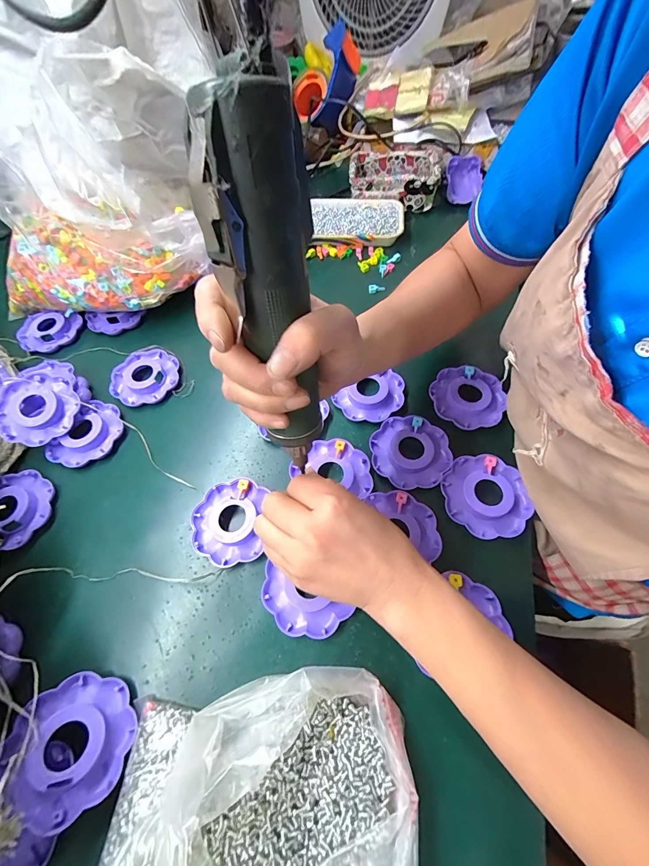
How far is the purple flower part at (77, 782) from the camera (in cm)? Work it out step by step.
Opposite edges: (95, 673), (42, 837)
Physical size ≈ 13.0 cm
Apparent size = √((95 - 42)² + (837 - 673)²) = 172 px
Focal length ≈ 340 px
Distance from the camera = focal length · physical size / apparent size = 340 · 13.0 / 172 = 25.7 cm
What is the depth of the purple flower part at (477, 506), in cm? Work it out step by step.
Opposite edges: (444, 504), (532, 504)
Physical size ≈ 8.8 cm
Apparent size = 532 - 444 = 88 px
Distance from the camera = focal length · physical size / apparent size = 340 · 8.8 / 88 = 34.0 cm
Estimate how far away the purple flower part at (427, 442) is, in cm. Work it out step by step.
Opposite edges: (371, 452), (452, 453)
Physical size ≈ 8.8 cm
Apparent size = √((452 - 371)² + (453 - 452)²) = 81 px
Distance from the camera = focal length · physical size / apparent size = 340 · 8.8 / 81 = 36.9 cm
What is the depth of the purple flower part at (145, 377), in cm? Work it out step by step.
Opposite edges: (110, 377), (181, 377)
Physical size ≈ 9.1 cm
Apparent size = 181 - 110 = 71 px
Distance from the camera = focal length · physical size / apparent size = 340 · 9.1 / 71 = 43.6 cm
